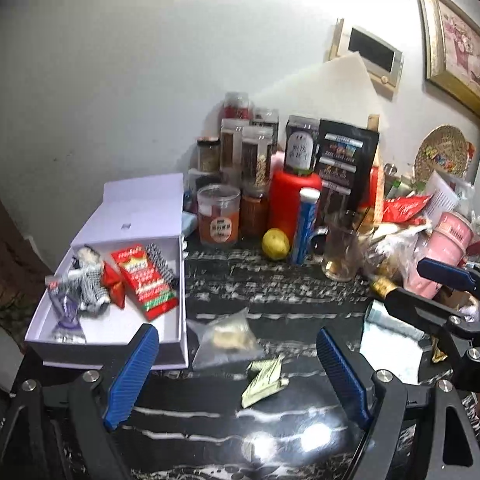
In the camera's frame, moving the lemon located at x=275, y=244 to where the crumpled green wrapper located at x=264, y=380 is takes 4.2 centimetres to the left, 16.4 centimetres down and 19.4 centimetres back.
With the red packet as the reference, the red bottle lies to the right in the picture.
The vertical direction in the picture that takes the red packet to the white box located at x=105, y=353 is down.
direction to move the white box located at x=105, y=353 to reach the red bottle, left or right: right
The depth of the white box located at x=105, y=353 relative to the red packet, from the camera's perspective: closer.
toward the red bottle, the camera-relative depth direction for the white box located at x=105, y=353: farther
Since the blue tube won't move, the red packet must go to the right in the image to meet it.
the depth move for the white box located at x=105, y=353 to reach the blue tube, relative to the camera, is farther
